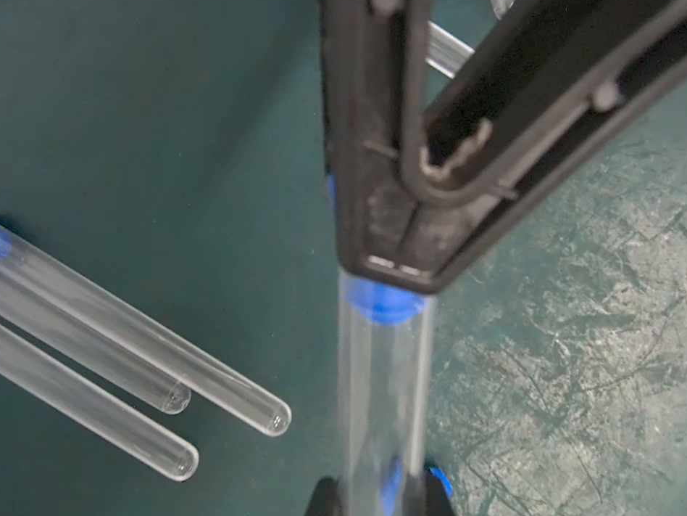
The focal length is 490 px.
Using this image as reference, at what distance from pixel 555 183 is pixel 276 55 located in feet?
0.577

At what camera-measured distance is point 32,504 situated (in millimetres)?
215

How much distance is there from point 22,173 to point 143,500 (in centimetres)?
14.0

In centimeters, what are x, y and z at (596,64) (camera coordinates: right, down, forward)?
(2.8, -2.0, 5.1)

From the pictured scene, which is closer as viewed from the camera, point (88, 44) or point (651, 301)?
point (651, 301)

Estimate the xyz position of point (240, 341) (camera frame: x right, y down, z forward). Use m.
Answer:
(-0.042, 0.032, 0.209)

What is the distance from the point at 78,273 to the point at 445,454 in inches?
6.68

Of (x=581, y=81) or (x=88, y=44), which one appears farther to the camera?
(x=88, y=44)

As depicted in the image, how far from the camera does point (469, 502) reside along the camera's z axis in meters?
0.198

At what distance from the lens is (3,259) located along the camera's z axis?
0.219 meters

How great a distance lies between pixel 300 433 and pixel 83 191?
13.3 cm

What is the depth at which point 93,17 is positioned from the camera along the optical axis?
219 millimetres

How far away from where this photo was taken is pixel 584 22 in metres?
0.052

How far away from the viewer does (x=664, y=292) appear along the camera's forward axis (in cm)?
19.1

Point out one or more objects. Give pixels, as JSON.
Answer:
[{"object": "long clear test tube", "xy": [381, 404]}]

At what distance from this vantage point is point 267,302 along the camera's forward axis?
0.208 metres

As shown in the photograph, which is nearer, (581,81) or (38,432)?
(581,81)

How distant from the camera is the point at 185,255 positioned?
212mm
